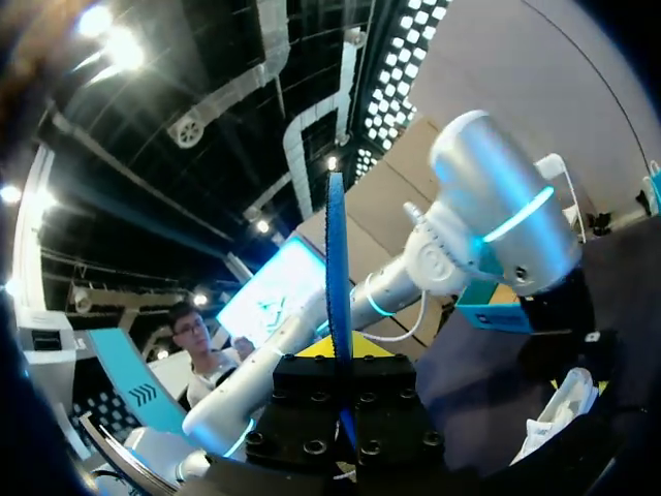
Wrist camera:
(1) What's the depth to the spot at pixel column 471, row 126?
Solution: 15 cm
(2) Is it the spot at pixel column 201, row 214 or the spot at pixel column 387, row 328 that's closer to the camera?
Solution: the spot at pixel column 387, row 328
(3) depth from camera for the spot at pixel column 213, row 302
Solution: 629 cm
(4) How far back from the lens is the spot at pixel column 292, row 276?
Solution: 182 cm
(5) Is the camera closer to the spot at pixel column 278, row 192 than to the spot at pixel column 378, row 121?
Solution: no
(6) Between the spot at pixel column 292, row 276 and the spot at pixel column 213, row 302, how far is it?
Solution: 620 cm
